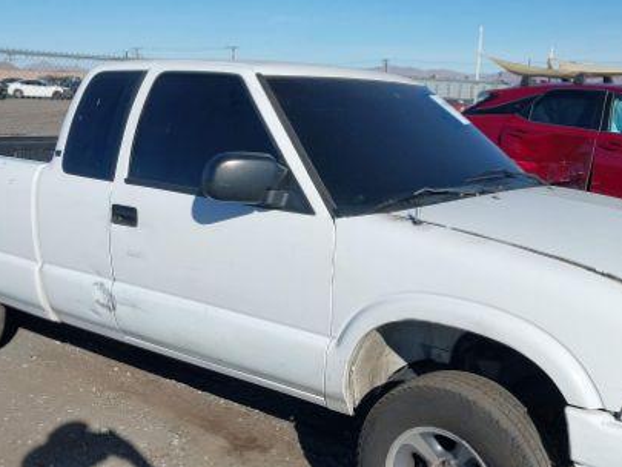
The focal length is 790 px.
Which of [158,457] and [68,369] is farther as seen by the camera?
[68,369]

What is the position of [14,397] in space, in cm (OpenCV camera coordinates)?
(-171, 95, 458)

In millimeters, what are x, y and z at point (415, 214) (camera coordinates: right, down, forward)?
(419, -76, 3159)

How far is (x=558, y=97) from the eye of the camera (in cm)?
841

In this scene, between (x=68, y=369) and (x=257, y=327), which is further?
(x=68, y=369)

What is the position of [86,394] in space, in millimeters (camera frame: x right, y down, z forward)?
(-1312, 941, 4634)

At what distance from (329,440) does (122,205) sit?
1607mm

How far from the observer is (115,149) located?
4.04 meters

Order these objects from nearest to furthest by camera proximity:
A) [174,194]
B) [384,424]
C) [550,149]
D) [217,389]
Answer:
[384,424], [174,194], [217,389], [550,149]

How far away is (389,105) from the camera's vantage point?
4.00 metres

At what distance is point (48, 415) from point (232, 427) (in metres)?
1.02

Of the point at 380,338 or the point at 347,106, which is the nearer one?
the point at 380,338

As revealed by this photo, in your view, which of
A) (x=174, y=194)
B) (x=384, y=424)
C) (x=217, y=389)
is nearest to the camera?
(x=384, y=424)

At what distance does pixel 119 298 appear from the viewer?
13.0ft

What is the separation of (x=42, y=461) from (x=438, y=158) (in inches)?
94.8

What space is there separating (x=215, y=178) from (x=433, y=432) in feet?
4.18

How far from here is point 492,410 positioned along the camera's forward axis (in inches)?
106

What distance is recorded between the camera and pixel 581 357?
2.54 m

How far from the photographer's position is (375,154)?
3.57 meters

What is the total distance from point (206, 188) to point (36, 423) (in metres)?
1.94

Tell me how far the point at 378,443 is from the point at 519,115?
20.6 ft

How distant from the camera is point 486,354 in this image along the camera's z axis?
10.3 ft

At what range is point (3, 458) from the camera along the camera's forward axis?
3.85m
